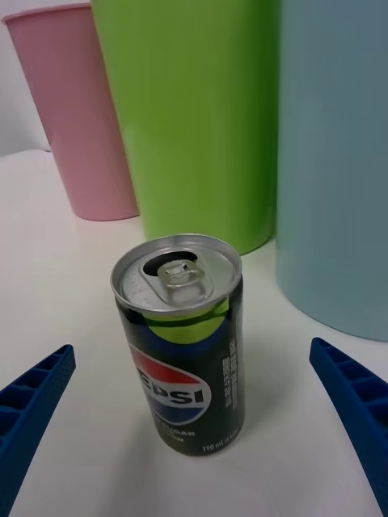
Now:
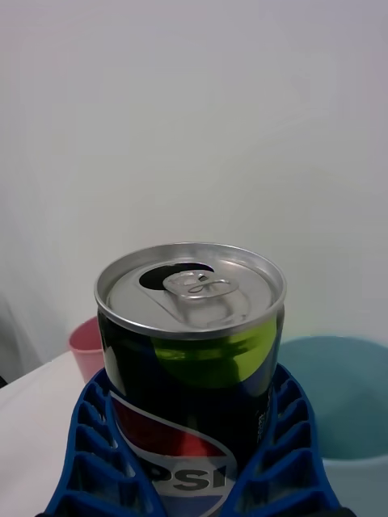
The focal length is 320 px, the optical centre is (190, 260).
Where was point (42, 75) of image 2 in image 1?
out of view
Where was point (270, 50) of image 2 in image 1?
out of view
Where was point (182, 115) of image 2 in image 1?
out of view
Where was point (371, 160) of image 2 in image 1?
out of view
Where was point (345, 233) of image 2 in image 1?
out of view
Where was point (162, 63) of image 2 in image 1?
out of view
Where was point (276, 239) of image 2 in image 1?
out of view
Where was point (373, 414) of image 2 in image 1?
out of view
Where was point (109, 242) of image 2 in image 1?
out of view
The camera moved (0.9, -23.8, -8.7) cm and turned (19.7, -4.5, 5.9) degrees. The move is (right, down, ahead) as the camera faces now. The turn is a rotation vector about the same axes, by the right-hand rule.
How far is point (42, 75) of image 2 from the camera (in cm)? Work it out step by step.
Same point in image 1: out of view, so can't triangulate
Estimated depth ≈ 59.1 cm
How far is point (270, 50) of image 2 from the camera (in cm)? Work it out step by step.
Same point in image 1: out of view, so can't triangulate
Estimated depth ≈ 31.5 cm
